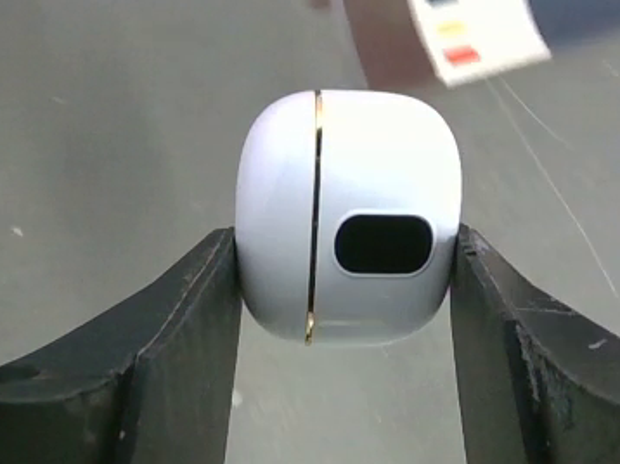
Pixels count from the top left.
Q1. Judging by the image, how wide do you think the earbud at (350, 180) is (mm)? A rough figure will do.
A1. About 43 millimeters

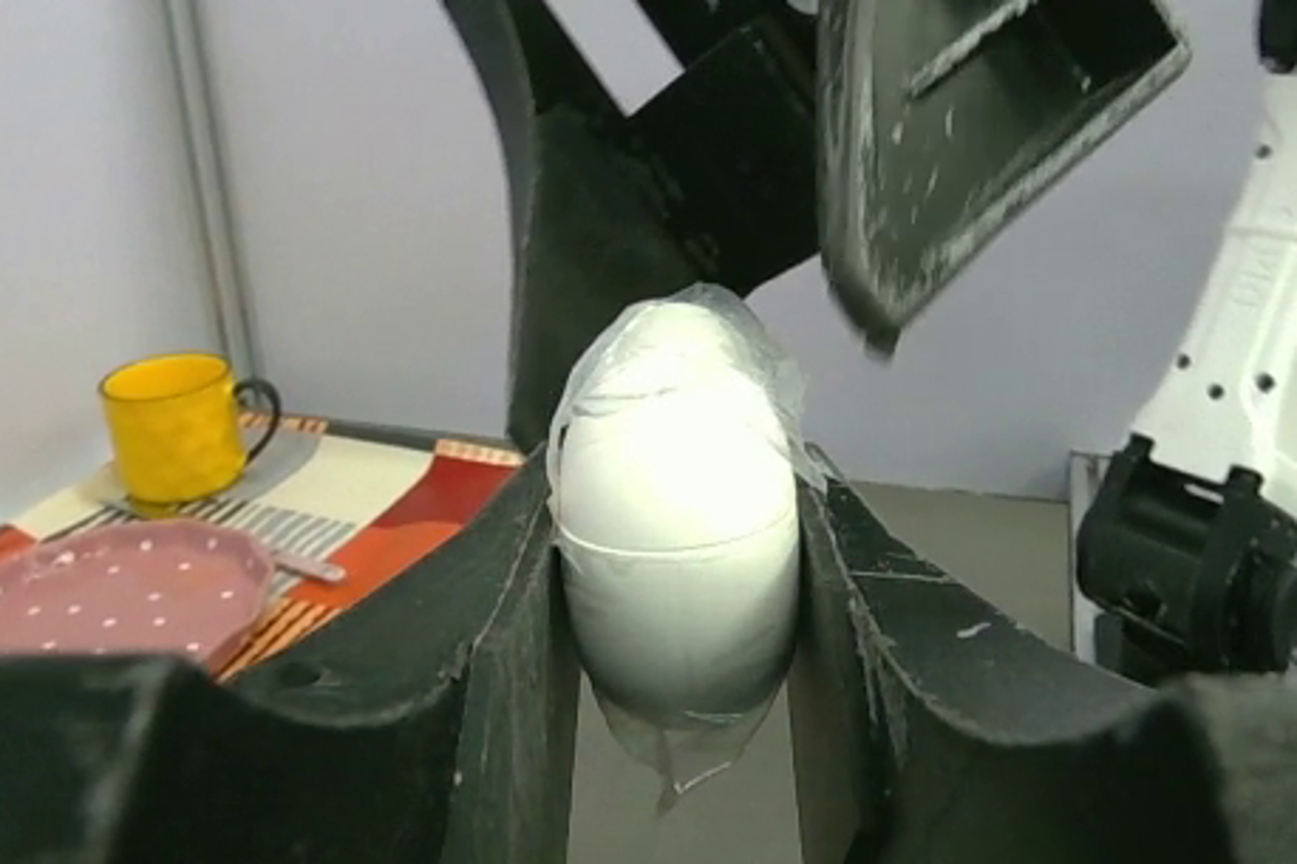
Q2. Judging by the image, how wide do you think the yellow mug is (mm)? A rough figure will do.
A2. About 108 millimeters

